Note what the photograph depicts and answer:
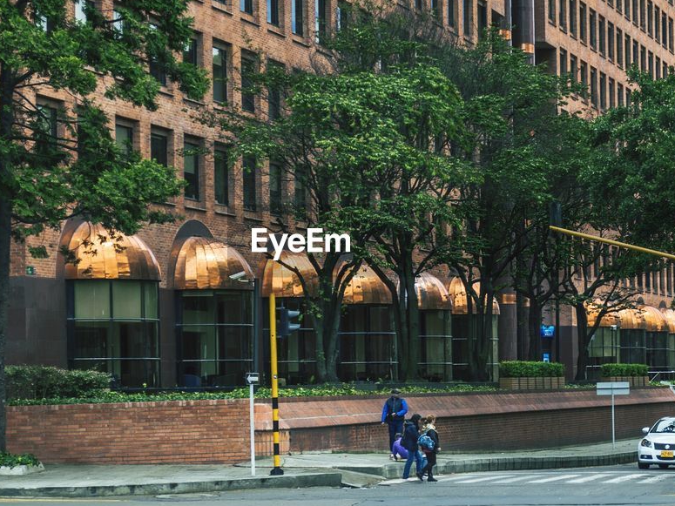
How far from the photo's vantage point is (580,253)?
2275 inches

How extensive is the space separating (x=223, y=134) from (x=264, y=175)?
355 centimetres

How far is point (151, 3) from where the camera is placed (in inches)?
1213

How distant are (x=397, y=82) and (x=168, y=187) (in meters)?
13.2

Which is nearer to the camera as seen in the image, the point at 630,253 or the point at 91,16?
the point at 91,16

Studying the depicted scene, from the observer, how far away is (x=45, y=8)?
2938cm

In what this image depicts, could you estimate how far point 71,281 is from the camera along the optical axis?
1784 inches

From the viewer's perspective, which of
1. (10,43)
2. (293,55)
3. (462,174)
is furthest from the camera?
(293,55)

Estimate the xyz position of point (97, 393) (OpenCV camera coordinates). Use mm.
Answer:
(-5250, 3076, 34863)

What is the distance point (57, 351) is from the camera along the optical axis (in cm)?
4455

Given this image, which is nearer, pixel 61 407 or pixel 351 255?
pixel 61 407

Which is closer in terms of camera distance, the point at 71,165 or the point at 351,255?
the point at 71,165

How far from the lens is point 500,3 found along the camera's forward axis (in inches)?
2923

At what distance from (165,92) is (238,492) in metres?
23.2

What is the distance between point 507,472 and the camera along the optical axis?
3739 centimetres

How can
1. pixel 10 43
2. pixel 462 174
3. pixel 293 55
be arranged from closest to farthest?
1. pixel 10 43
2. pixel 462 174
3. pixel 293 55

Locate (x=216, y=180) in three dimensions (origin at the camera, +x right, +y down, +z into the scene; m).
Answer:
(-3.98, -2.38, 52.10)

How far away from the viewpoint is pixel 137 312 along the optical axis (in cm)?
4670

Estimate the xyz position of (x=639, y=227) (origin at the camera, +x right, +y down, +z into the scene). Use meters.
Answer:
(8.28, -0.69, 43.01)

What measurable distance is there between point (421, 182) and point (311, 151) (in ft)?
10.6

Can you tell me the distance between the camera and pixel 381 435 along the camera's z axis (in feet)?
128

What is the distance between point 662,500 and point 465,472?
11.8 metres

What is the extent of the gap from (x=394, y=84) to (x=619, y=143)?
9.97m
